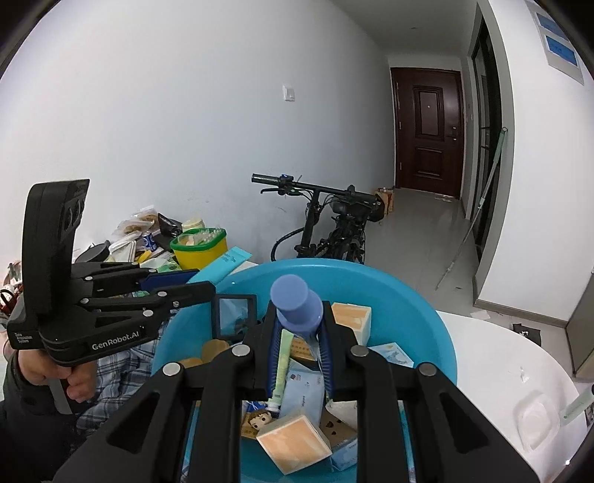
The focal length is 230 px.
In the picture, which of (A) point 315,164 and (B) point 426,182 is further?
(B) point 426,182

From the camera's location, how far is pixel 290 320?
87mm

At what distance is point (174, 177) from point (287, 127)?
28.77 inches

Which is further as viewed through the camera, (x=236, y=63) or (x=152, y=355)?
(x=236, y=63)

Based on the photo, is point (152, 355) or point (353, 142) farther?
point (353, 142)

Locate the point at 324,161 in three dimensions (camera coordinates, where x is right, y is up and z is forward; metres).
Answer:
(0.204, 0.636, 1.568)

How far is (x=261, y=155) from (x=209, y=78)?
18.77 inches

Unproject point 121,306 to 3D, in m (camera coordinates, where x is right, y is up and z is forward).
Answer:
(-0.113, -0.037, 0.112)

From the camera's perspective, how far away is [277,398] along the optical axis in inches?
8.61

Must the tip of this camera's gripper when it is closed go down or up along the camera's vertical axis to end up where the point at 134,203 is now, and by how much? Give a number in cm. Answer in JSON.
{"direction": "up", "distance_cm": 19.0}

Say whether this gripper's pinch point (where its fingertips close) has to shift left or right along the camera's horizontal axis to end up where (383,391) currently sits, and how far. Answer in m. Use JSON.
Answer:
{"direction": "right", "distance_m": 0.024}

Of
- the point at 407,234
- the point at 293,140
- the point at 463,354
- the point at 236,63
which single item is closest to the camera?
the point at 463,354

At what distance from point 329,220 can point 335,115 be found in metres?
0.857

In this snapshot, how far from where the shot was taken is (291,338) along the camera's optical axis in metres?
0.299

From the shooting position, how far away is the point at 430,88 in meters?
2.481

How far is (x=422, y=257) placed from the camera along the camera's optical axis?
5.991ft

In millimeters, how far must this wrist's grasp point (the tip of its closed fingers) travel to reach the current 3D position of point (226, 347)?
192

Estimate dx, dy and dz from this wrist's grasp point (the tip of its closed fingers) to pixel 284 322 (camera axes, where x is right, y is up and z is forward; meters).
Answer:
(-0.006, 0.006, -0.038)

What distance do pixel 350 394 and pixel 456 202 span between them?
13.105 ft

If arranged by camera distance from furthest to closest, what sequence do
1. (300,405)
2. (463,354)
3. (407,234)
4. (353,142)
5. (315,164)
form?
(407,234) → (353,142) → (315,164) → (463,354) → (300,405)

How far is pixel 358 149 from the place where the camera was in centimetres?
205.7

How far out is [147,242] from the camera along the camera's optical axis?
562 mm

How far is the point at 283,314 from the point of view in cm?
8.5

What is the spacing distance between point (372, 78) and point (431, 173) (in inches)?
74.58

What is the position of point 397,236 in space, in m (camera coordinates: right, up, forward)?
(1.041, 0.127, 2.201)

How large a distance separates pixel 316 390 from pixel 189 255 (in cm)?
41.4

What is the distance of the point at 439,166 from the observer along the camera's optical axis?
3030 millimetres
